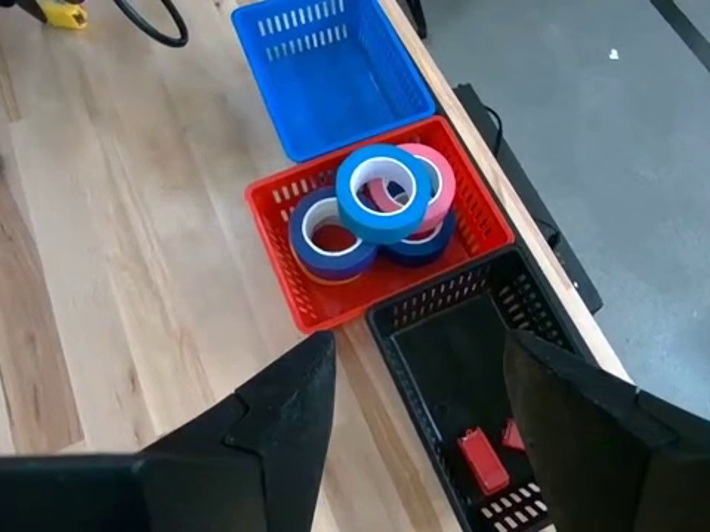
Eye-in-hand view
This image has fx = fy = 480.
Question: Distance between the red basket at pixel 289,285 and the red stapler at pixel 482,458 please
(in inches)
Answer: Approximately 6.6 inches.

Question: Camera distance of the black basket at pixel 469,348 in inches?
Answer: Approximately 13.4 inches.

Question: which of point 601,319 and the red basket at pixel 289,285 does the camera see from farther away
Answer: Point 601,319.

Question: How much farther than the red stapler at pixel 482,458 is point 678,339 from the camera in inches?
Answer: Approximately 34.8 inches.

Question: how far point 0,197 from the black basket at pixel 469,348
(in inches)
Answer: Approximately 15.4 inches.

